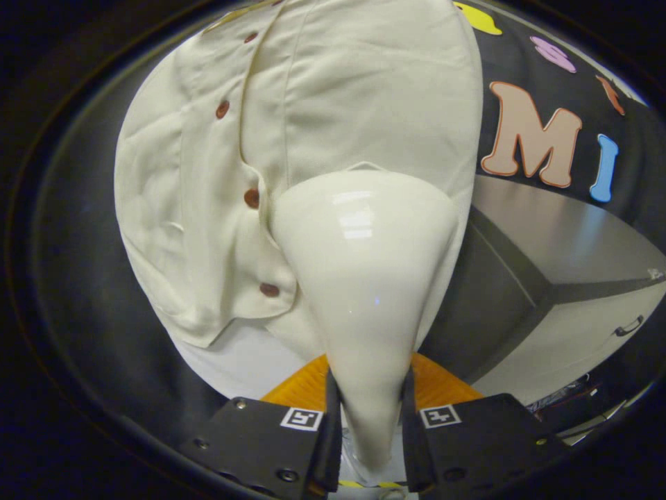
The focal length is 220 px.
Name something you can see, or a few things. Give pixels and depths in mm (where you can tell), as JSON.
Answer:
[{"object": "button-front shirt", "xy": [218, 208], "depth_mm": 136}, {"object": "brown buttons", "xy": [252, 199], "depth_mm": 132}, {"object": "garment steamer", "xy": [363, 278]}, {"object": "grey cabinet", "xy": [550, 278]}, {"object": "dark booth wall", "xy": [648, 166]}, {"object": "small dark handle", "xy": [629, 328]}]

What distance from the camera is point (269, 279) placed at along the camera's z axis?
153 millimetres

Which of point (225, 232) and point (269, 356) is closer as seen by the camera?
point (225, 232)

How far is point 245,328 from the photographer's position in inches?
7.62

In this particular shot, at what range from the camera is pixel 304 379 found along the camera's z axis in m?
0.095

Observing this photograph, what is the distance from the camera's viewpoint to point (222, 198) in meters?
0.133

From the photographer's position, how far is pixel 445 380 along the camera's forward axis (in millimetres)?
80

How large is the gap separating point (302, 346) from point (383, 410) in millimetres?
105

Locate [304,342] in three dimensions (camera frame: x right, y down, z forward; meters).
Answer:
(-0.026, 0.087, 0.171)

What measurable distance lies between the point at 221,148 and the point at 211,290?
12.7 cm

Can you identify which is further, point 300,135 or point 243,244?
point 243,244

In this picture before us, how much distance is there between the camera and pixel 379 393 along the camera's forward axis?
0.084 m

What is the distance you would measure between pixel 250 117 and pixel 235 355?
10.58 inches

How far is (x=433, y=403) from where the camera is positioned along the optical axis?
6.3 cm

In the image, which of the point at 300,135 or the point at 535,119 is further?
the point at 535,119

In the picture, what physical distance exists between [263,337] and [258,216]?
0.443 feet

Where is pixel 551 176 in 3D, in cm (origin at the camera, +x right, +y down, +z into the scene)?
(55.9, -24.1, 34.1)

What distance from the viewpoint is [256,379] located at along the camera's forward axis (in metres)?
0.234
